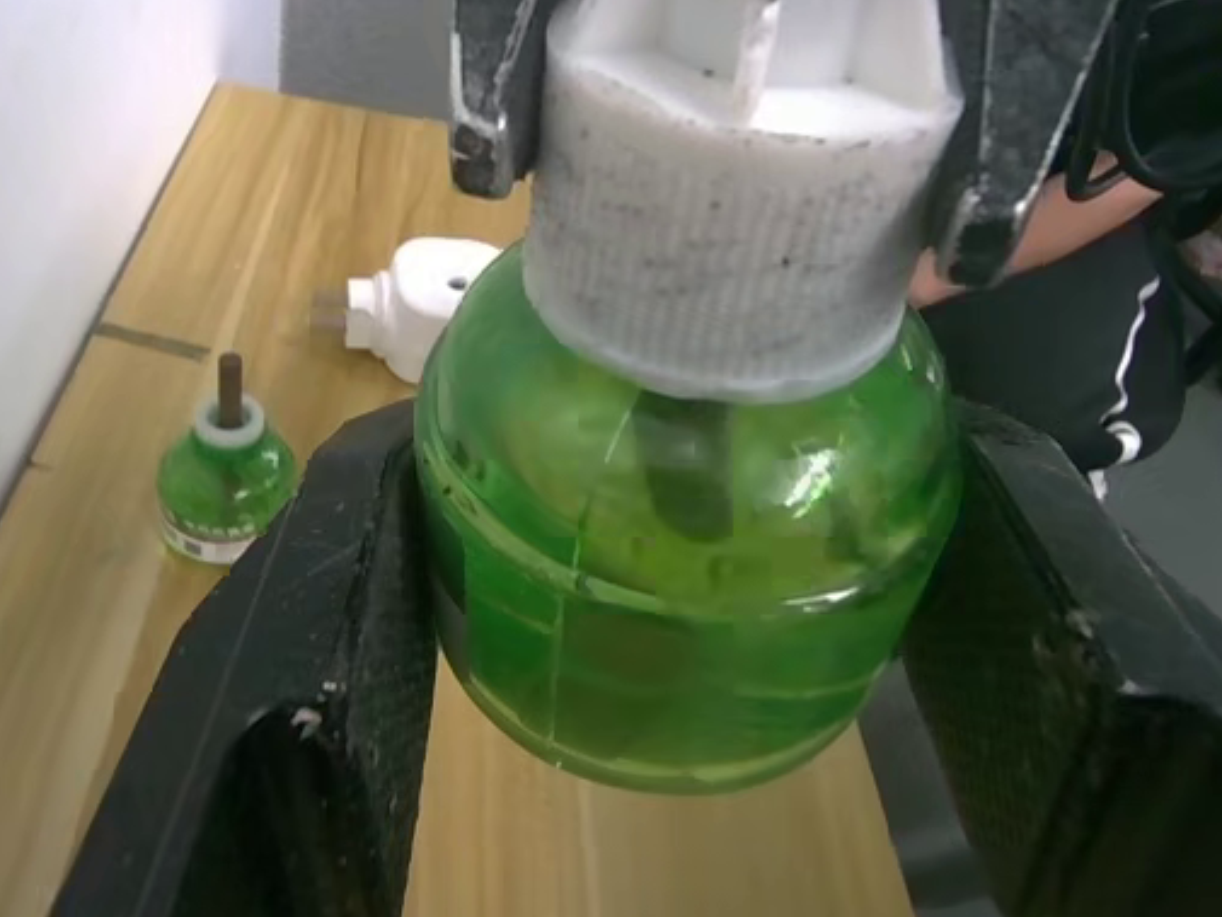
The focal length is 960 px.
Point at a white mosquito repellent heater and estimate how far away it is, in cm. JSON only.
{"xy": [419, 301], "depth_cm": 36.6}
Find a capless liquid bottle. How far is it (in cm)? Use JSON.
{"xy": [223, 477], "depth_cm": 29.0}
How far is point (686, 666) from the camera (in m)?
0.067
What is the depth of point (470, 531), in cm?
6.8
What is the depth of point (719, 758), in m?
0.077
